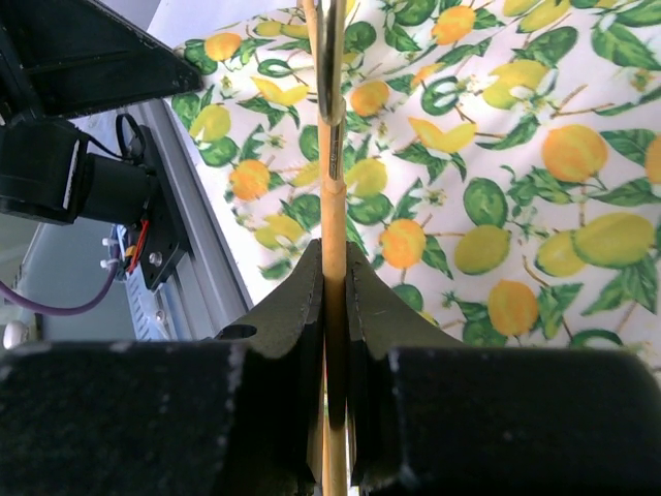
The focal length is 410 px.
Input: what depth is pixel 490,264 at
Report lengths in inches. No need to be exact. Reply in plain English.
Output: Measured from the camera, pixel 490,264 is 7 in away.
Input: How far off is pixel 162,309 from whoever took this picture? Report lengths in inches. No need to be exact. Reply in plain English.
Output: The camera's distance to pixel 162,309 comes out to 14 in.
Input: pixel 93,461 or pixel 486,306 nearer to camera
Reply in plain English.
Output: Between pixel 93,461 and pixel 486,306, the lens is nearest to pixel 93,461.
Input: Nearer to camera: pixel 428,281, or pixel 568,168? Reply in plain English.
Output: In the comparison between pixel 428,281 and pixel 568,168, the closer to the camera is pixel 568,168.
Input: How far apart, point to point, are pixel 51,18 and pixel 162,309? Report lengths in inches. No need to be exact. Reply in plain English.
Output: The segment joining pixel 51,18 and pixel 162,309 has a length of 9 in.
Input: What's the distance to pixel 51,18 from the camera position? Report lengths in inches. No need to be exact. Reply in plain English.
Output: The range from the camera to pixel 51,18 is 8 in.
